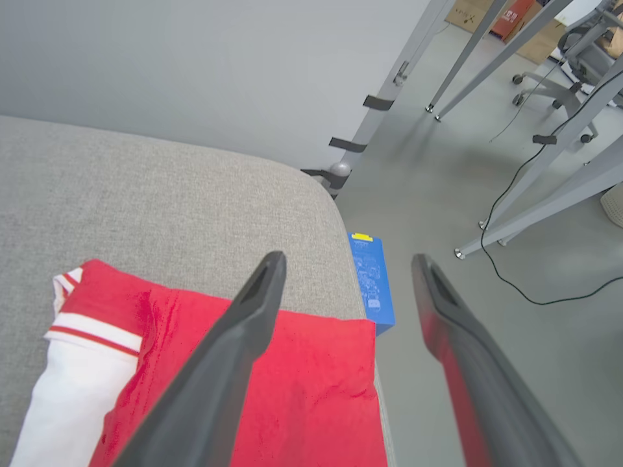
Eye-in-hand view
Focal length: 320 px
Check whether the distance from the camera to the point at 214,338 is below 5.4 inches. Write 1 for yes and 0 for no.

1

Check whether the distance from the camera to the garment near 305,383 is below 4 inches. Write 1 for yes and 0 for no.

0

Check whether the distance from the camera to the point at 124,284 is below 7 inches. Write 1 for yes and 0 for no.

0

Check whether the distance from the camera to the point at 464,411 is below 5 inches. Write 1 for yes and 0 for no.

1

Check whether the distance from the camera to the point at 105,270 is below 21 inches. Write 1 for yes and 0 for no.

1

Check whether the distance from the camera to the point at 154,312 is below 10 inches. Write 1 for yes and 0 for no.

1

